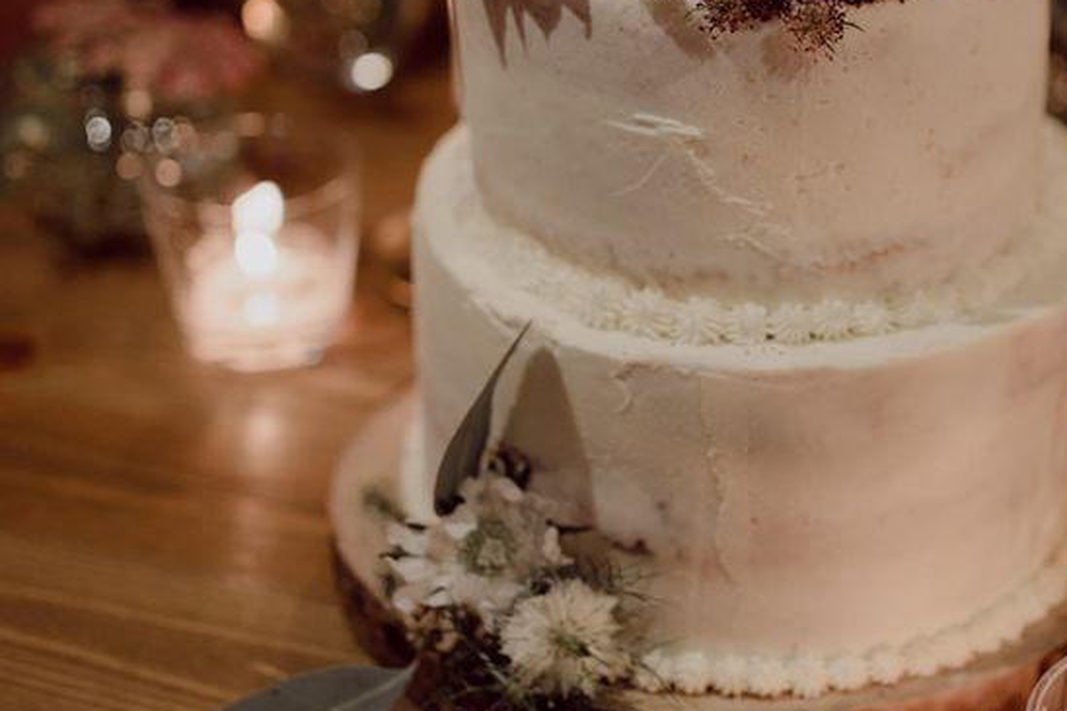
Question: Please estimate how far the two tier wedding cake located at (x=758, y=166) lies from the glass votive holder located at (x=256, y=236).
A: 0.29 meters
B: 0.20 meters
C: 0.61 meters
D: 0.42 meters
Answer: A

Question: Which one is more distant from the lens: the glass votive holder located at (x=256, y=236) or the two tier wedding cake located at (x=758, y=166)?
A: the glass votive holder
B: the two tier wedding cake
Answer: A

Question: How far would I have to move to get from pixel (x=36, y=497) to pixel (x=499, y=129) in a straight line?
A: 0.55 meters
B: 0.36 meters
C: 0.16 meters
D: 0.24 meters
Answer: D

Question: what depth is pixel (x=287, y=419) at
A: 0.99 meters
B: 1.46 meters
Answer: A

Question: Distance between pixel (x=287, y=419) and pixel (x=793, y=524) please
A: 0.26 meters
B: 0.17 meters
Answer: A

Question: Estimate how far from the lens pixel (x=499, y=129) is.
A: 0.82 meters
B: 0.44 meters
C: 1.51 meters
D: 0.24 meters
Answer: A

